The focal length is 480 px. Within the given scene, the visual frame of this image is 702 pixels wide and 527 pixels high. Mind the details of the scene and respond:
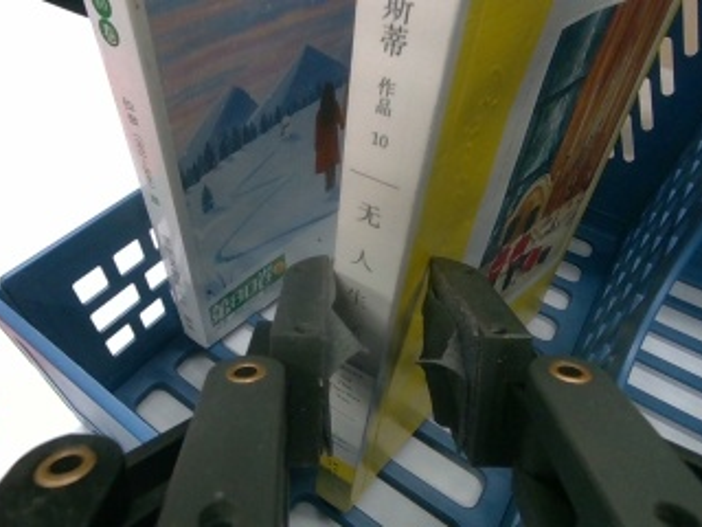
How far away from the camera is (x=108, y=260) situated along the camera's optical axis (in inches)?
6.74

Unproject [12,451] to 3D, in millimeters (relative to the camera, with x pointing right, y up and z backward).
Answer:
(-142, -79, -193)

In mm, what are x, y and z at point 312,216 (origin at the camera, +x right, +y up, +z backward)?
(-19, 24, -238)

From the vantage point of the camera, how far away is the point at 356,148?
0.084m

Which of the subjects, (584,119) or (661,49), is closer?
(584,119)

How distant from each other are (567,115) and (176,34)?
4.59 inches

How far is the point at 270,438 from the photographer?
2.20 inches

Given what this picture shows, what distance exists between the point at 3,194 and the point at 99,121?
0.093 meters

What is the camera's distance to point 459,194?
95 millimetres

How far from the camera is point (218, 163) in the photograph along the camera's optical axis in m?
0.169

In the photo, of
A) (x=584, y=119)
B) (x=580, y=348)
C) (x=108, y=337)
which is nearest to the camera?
(x=584, y=119)

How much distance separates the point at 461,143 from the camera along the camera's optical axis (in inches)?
3.37

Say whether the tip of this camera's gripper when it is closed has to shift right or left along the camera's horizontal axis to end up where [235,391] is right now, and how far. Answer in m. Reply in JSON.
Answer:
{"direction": "left", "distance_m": 0.021}

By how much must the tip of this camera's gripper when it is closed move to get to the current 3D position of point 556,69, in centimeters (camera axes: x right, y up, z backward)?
(4.8, 5.7, -1.1)

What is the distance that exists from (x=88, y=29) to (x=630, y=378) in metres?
0.539

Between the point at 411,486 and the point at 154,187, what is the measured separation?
0.486 feet

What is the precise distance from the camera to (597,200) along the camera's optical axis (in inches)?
11.15

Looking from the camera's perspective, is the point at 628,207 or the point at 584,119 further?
the point at 628,207

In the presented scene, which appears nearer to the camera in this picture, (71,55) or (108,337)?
(108,337)

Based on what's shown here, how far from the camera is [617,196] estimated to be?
0.901 ft

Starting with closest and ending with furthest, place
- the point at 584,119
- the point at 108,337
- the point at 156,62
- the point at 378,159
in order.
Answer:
1. the point at 378,159
2. the point at 156,62
3. the point at 584,119
4. the point at 108,337

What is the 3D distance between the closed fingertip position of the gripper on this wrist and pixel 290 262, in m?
0.135

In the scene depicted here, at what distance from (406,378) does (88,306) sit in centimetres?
11.8

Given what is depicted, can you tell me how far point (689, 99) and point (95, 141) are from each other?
362 millimetres

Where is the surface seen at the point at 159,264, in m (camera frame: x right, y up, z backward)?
(-0.081, 0.000, -0.198)

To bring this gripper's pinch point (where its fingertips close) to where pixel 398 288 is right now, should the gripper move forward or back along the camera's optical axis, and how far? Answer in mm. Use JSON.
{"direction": "back", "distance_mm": 18}

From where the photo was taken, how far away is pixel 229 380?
2.60 inches
